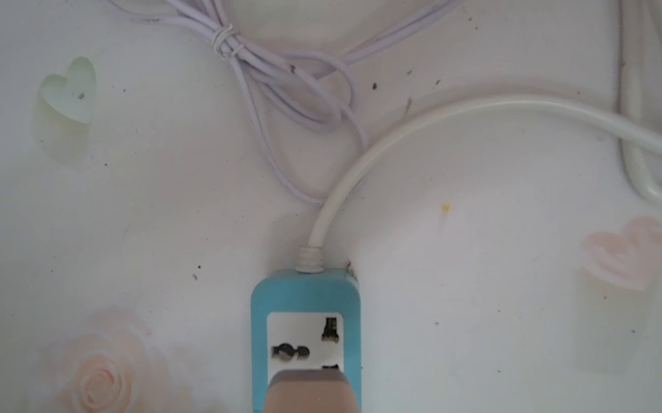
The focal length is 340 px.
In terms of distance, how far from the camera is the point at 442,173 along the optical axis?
0.18m

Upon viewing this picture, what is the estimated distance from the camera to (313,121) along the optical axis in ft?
0.59

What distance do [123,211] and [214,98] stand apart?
77 millimetres

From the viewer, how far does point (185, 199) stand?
183 mm

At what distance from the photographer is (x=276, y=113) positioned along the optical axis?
18.2cm

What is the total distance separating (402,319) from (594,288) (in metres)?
0.09

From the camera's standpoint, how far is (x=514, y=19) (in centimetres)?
18.0

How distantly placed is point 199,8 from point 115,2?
5.0 centimetres

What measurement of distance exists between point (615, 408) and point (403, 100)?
176 mm

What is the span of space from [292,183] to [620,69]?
0.537 feet

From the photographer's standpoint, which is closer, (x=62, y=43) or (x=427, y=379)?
(x=427, y=379)

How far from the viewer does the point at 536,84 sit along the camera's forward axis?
0.18 m

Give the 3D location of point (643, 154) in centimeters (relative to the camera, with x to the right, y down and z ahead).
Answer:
(14.6, -2.2, 17.2)

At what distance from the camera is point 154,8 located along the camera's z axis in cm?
19.0

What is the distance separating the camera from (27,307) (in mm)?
183

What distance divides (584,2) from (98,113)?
25.2 centimetres

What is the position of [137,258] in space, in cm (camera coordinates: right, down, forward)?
(-10.9, 2.8, 18.2)

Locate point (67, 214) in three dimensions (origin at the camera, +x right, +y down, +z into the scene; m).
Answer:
(-0.151, 0.005, 0.185)

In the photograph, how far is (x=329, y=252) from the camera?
0.581 ft
